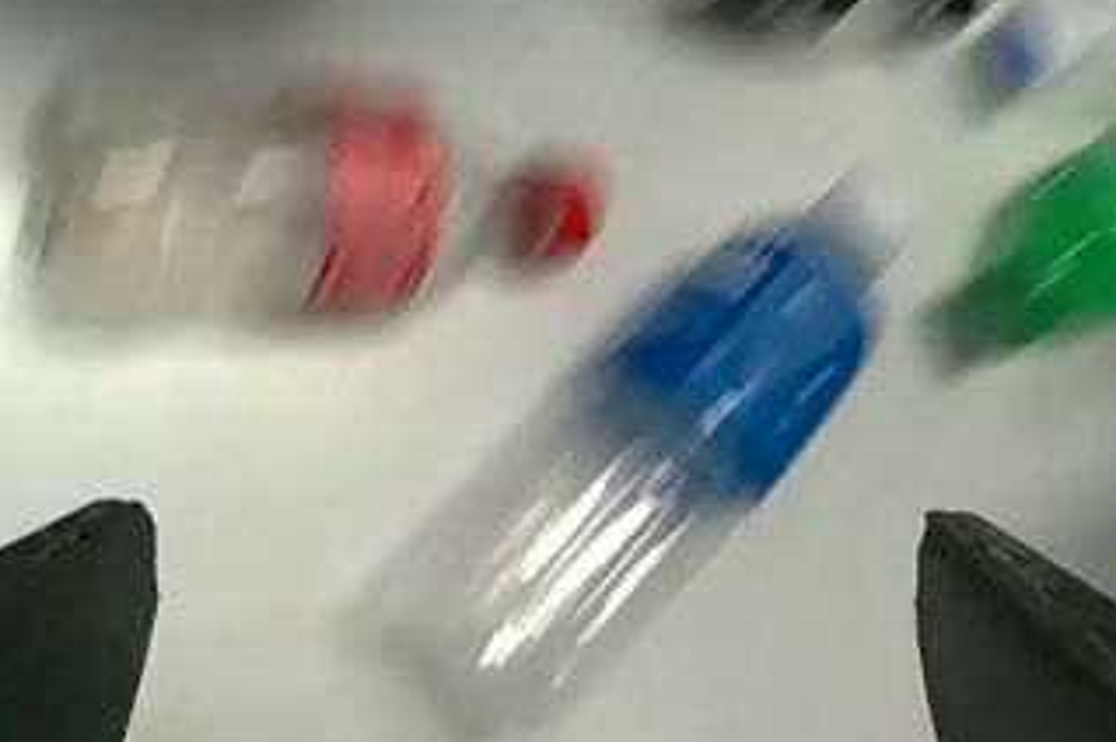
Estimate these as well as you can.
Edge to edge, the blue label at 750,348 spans 2.3 in.
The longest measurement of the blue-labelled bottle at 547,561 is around 8.5 in.
